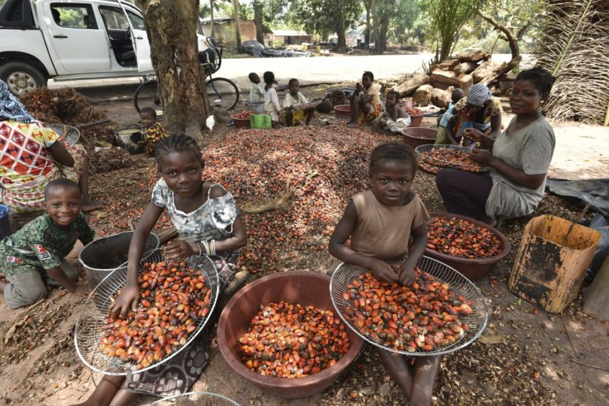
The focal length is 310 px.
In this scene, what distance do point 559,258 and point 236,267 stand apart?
7.88ft

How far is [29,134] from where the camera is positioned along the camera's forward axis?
2812 mm

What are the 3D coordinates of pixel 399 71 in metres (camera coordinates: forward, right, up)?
(14.95, 4.56, 6.31)

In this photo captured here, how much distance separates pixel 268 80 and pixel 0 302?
565 cm

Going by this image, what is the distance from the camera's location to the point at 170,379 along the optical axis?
1.86m

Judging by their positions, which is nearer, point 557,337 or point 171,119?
point 557,337

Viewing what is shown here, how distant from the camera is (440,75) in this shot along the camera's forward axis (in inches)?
375

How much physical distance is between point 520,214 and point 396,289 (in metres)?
1.95

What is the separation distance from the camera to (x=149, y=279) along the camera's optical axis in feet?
6.47

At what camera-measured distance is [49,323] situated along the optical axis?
7.70ft

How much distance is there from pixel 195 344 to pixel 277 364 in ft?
1.98

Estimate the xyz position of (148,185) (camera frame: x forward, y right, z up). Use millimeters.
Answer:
(4234, -2119, 244)

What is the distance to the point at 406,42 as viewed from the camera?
126 feet

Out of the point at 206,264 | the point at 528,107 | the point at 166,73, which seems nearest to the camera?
the point at 206,264

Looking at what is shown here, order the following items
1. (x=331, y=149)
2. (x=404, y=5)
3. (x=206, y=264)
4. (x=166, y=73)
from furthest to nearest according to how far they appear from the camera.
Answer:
(x=404, y=5)
(x=166, y=73)
(x=331, y=149)
(x=206, y=264)

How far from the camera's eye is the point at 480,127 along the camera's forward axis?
14.5 ft

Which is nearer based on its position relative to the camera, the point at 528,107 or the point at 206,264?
the point at 206,264

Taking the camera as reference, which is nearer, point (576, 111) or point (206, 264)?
point (206, 264)

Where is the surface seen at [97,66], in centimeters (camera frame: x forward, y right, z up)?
(816, -542, 357)

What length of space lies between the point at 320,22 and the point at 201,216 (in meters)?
32.9

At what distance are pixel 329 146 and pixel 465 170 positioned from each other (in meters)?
2.03

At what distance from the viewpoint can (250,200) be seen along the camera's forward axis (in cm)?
366

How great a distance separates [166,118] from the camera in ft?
19.2
